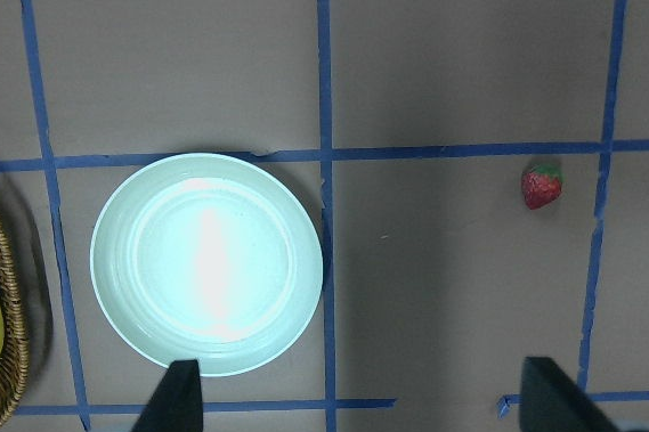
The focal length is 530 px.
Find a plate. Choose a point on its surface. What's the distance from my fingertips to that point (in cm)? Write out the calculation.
Where the fingertips would meet: at (359, 373), depth ~ 15.9 cm
Plate: at (207, 258), depth ~ 46.8 cm
Ahead = object depth - fingertip depth = 46.8 - 15.9 = 30.9 cm
Right of the fingertips ~ -11.2 cm
Down from the fingertips ~ -2.7 cm
Distance = sqrt(ahead**2 + right**2 + down**2) = sqrt(30.9**2 + (-11.2)**2 + (-2.7)**2) = 33.0 cm
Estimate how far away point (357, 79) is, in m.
0.440
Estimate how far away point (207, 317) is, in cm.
48.0
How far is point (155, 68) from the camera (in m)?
0.438
